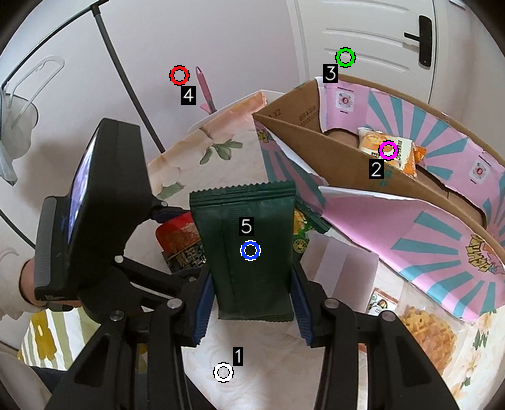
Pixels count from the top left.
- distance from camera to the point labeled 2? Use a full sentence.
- The camera is separated from the point labeled 2 by 18.0 centimeters.
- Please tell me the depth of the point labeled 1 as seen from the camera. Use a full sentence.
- The point labeled 1 lies at roughly 12.5 centimeters from the camera.
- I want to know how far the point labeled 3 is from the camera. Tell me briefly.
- The depth at the point labeled 3 is 76.4 centimeters.
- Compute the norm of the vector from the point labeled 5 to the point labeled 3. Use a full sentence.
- The distance separating the point labeled 5 and the point labeled 3 is roughly 117.9 centimeters.
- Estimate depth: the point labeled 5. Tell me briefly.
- The depth at the point labeled 5 is 9.6 centimeters.
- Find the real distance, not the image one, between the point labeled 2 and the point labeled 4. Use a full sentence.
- The direct distance between the point labeled 2 and the point labeled 4 works out to 77.2 centimeters.
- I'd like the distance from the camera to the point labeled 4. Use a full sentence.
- Measured from the camera, the point labeled 4 is 62.5 centimeters away.
